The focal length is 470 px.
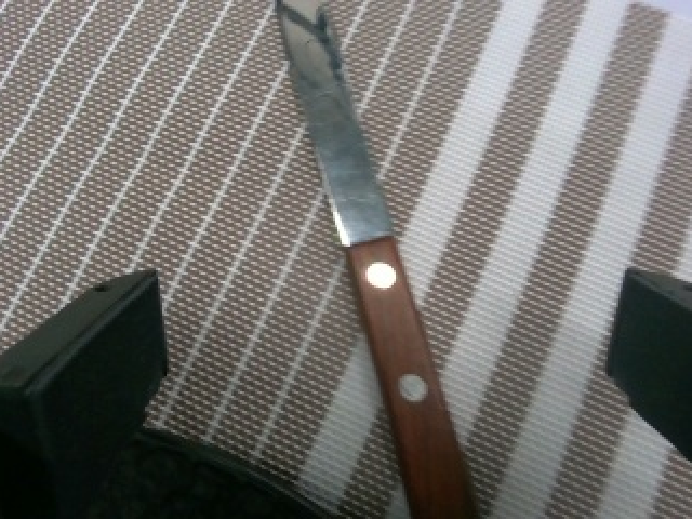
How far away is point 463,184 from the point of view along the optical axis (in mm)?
128

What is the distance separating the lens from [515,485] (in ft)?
0.369

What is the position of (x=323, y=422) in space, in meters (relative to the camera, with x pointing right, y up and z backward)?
(-0.006, -0.041, -0.116)

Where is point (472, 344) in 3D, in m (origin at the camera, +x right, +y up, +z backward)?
(0.032, -0.022, -0.119)

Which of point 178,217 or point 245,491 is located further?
point 178,217

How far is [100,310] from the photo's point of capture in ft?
0.234

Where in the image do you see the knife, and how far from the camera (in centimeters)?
(375, 277), 11.3 centimeters

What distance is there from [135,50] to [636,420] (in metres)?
0.170

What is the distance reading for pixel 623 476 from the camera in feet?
0.369

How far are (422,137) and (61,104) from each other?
0.105 meters

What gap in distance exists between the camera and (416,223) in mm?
126

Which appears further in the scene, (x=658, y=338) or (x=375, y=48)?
(x=375, y=48)

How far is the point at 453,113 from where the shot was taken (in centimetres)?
13.2

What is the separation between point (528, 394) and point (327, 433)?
0.166 ft

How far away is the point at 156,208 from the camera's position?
0.128 meters

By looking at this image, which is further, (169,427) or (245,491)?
(169,427)

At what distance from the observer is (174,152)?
0.431ft
